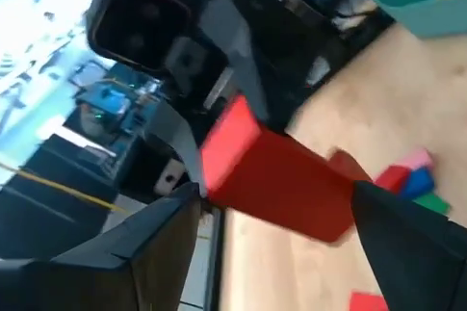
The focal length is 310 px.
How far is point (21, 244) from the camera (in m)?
3.64
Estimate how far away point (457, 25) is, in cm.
40.5
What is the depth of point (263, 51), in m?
0.15
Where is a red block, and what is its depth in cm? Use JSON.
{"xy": [272, 180], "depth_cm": 10.3}
